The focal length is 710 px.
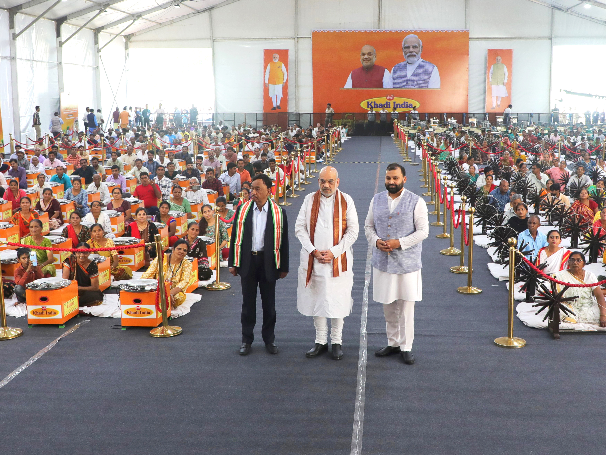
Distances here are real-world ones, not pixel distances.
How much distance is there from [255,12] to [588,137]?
19148mm

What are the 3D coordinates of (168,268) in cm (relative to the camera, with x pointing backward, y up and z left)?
(-761, -43, 141)

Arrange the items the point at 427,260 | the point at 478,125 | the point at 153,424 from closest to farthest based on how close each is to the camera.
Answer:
the point at 153,424, the point at 427,260, the point at 478,125

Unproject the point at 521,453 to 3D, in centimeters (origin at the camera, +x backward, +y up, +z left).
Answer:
(-422, -136, -132)

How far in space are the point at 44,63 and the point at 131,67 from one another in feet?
33.1

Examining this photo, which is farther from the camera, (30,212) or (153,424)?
(30,212)

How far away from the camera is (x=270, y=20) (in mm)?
37281

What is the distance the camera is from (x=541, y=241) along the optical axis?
8394 mm

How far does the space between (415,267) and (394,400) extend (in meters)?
1.03

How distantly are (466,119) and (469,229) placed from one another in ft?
95.7

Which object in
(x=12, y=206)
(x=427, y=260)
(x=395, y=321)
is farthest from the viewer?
(x=12, y=206)

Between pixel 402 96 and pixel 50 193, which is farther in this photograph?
pixel 402 96

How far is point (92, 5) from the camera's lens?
2962cm

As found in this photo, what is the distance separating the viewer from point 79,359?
605 centimetres

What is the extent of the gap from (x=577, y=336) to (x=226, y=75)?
1337 inches

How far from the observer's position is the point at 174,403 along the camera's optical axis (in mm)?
5095

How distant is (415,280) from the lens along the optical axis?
546cm

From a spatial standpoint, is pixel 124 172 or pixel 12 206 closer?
pixel 12 206

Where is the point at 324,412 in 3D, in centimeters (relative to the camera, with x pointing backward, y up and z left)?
(-486, -126, -15)

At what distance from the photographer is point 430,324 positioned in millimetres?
6777

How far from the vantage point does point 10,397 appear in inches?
208

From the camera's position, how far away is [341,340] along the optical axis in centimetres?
604

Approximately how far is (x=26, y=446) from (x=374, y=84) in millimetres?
34424
